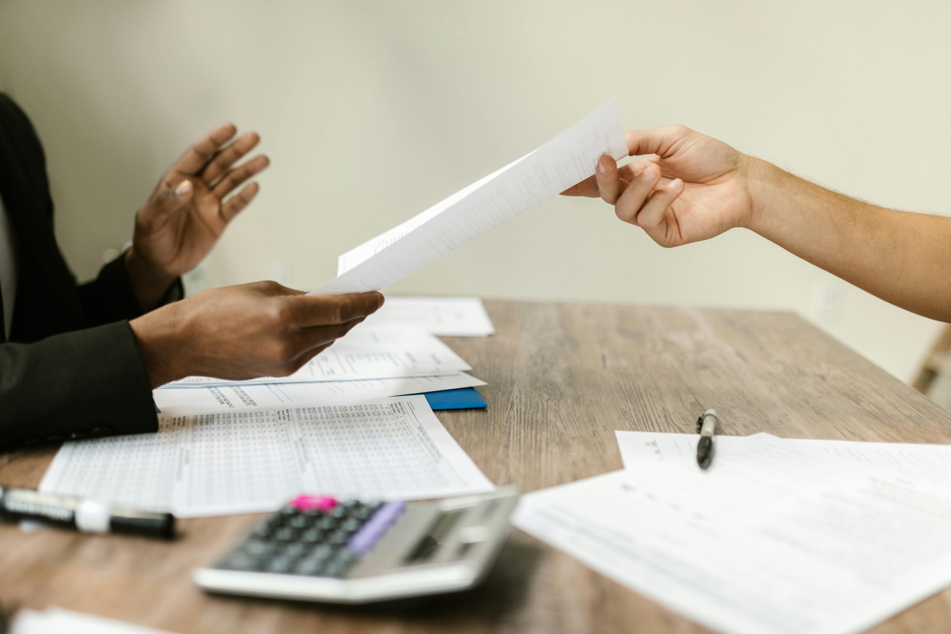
The calculator seen at (367, 549) and the black pen seen at (706, 437): which one is nearer to the camera?
A) the calculator B) the black pen
A) the calculator
The blue folder seen at (454, 399) and the white paper document seen at (272, 460): which one is nearer to the camera?
A) the white paper document B) the blue folder
A) the white paper document
Looking at this picture, how long is the calculator seen at (367, 549)?
A) 89.9 centimeters B) 50.4 centimeters C) 28.2 centimeters D) 15.8 centimeters
D) 15.8 centimeters
